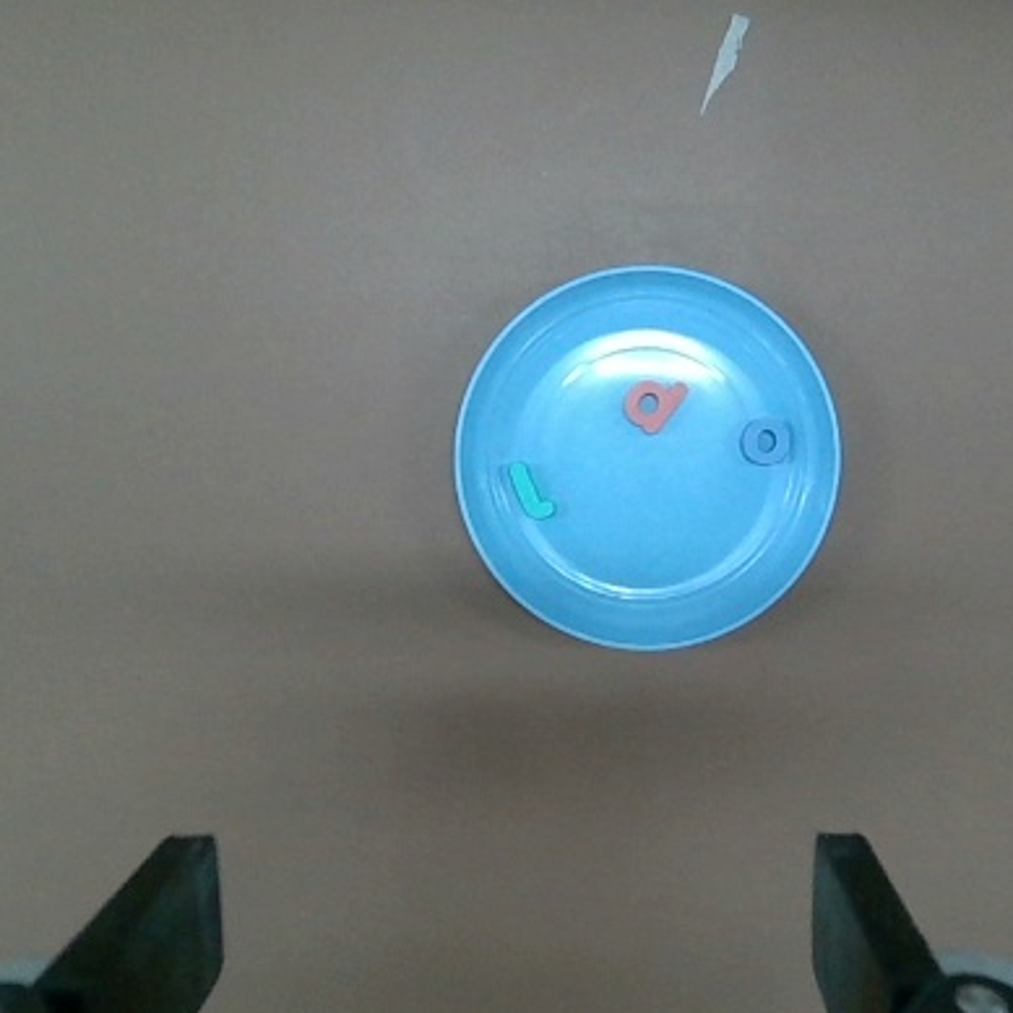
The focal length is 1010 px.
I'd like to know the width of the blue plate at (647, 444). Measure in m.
0.198

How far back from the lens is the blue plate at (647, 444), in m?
0.538

